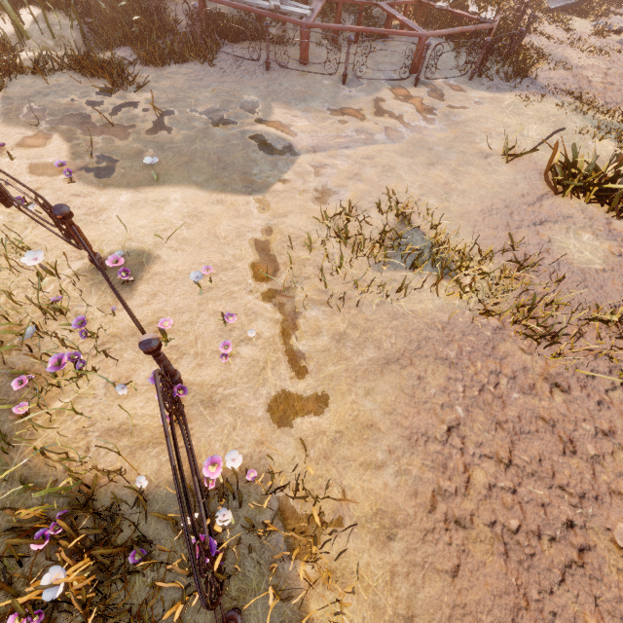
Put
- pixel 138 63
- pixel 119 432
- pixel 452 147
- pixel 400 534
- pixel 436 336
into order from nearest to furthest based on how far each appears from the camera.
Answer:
1. pixel 400 534
2. pixel 119 432
3. pixel 436 336
4. pixel 452 147
5. pixel 138 63

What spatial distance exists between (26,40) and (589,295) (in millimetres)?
13832

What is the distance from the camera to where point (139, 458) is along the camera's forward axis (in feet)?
9.46

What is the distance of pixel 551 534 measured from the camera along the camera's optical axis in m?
2.83

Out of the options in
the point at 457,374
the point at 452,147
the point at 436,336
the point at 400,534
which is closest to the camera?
the point at 400,534

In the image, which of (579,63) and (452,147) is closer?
(452,147)

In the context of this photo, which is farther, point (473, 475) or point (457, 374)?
point (457, 374)

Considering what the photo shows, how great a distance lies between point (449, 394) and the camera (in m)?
3.57

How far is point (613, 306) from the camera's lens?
4.44m

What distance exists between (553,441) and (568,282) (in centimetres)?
255

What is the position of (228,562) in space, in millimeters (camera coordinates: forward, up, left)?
(2537, -2042, 678)

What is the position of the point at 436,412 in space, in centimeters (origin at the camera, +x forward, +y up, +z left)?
(344, -111, -138)

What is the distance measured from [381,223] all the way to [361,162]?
1790mm

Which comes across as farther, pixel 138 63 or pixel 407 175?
pixel 138 63

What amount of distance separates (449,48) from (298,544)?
13305 mm

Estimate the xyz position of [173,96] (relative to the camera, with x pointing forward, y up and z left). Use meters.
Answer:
(6.84, 4.71, 3.02)

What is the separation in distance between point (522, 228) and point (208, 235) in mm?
5115

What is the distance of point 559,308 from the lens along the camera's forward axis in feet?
14.2

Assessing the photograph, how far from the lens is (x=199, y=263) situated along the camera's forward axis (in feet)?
14.0

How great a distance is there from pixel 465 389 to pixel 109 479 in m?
3.66

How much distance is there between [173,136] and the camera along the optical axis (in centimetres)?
602

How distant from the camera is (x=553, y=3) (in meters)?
15.0

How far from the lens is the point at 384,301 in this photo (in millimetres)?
4207
